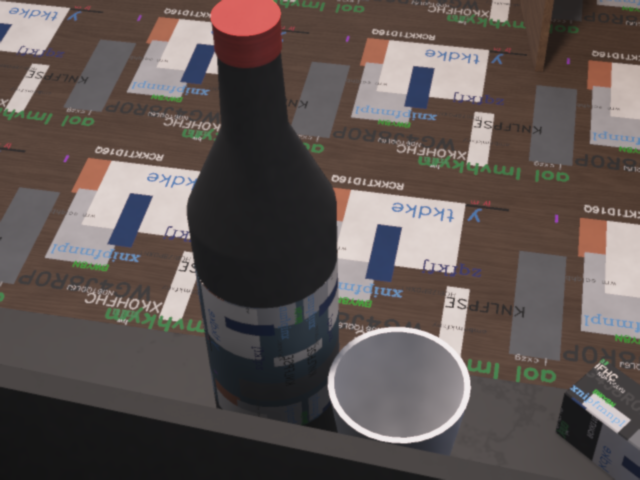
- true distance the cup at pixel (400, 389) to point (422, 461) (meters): 0.112
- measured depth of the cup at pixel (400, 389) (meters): 0.645
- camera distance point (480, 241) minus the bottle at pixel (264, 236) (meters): 1.160
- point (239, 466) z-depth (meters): 0.568
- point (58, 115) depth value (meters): 1.918
